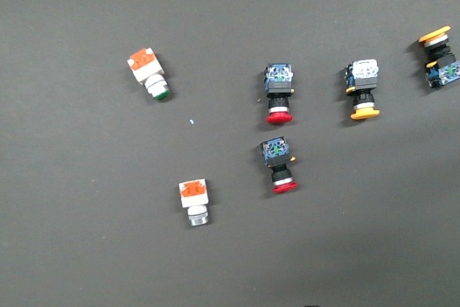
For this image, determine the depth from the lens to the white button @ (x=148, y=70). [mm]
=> 454 mm
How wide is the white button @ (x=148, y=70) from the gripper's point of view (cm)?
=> 3.7 cm
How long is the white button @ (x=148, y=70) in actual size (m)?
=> 0.066 m
